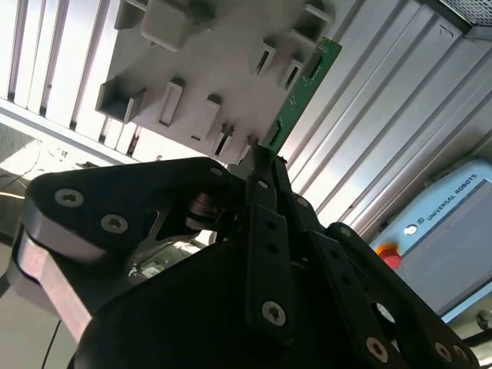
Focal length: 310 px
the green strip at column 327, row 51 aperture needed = 12 mm
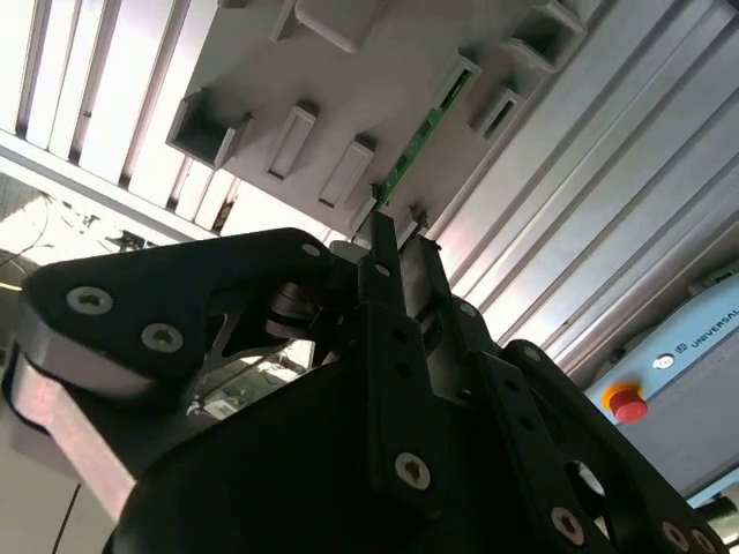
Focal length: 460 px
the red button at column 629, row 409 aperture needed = 26 mm
